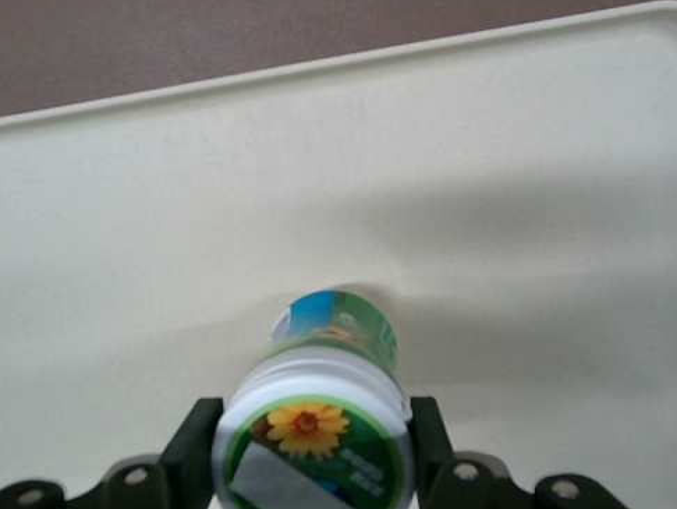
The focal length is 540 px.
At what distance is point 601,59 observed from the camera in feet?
0.689

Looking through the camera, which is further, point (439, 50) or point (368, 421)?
point (439, 50)

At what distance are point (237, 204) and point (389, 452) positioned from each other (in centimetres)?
13.3

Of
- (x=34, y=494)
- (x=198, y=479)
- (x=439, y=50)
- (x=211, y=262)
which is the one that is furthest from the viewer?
(x=211, y=262)

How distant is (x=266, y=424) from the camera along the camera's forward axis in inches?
5.43

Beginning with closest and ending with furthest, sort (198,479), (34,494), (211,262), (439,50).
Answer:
1. (34,494)
2. (198,479)
3. (439,50)
4. (211,262)

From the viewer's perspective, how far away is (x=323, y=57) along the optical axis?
22.0cm

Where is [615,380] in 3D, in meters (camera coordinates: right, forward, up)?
(0.124, 0.240, -0.056)

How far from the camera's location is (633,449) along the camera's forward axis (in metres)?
0.246

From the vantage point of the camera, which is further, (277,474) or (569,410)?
(569,410)

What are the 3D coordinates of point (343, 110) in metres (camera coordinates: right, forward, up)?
(0.002, 0.223, 0.060)

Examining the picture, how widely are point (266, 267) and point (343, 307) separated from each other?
54 millimetres

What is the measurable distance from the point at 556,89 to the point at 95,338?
0.232 m

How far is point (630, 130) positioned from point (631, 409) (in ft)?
0.410

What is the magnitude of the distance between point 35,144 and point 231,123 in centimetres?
8.8

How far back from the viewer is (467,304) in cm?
23.7

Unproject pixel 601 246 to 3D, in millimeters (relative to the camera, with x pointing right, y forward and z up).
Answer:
(113, 227, 4)

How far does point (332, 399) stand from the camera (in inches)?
5.35

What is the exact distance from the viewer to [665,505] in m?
0.251

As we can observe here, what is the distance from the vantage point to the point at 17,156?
23.7 cm

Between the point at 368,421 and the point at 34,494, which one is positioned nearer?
the point at 34,494

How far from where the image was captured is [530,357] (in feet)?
0.788

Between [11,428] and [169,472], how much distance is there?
0.201 metres
